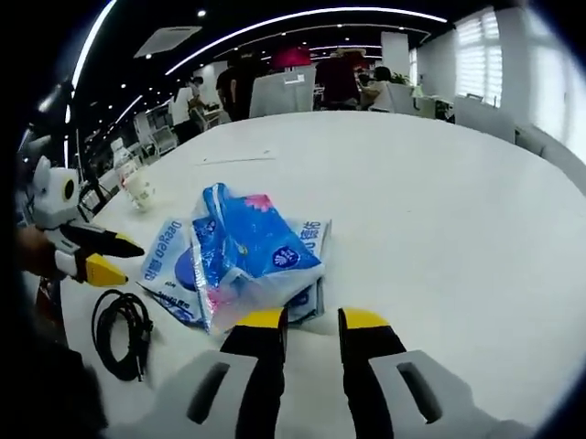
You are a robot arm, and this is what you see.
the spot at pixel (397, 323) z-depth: 12.5 cm
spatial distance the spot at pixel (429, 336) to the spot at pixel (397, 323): 3.1 cm
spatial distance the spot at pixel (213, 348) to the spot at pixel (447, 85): 395.8 cm
